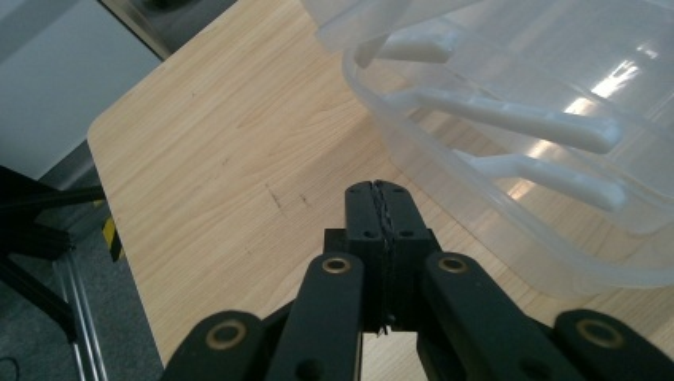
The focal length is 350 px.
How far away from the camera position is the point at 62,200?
3.702 ft

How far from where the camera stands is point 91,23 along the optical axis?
112.3cm

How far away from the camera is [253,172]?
0.322m

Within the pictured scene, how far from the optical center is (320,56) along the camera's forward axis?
13.96 inches

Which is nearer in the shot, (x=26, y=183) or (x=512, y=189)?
(x=512, y=189)

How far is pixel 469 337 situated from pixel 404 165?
21.1cm

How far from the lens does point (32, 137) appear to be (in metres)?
1.224

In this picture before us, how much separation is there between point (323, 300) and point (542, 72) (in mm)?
286

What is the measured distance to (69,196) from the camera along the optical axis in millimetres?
1140

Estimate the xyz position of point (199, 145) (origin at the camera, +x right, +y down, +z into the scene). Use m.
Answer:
(-0.144, -0.047, 0.359)

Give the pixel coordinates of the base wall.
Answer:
[509, 230]

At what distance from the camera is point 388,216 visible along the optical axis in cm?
9.1

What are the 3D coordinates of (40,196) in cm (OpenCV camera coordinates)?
(-95.7, 1.8, 110.3)

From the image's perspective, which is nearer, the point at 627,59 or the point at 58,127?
the point at 627,59

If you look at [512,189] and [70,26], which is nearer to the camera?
[512,189]

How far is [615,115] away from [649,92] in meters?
0.026

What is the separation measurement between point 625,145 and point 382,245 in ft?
0.779

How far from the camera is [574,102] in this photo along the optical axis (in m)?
0.250
